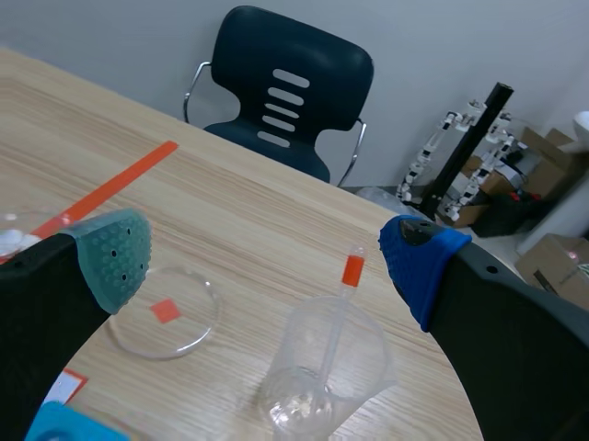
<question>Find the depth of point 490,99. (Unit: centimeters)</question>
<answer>153.9</answer>
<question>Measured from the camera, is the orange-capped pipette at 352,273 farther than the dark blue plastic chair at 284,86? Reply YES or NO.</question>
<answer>NO</answer>
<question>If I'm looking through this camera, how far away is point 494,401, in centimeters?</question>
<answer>7.9</answer>
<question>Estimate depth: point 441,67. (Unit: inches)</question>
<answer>58.9</answer>
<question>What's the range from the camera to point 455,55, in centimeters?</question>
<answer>146.9</answer>
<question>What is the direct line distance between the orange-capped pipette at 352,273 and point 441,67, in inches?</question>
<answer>59.7</answer>
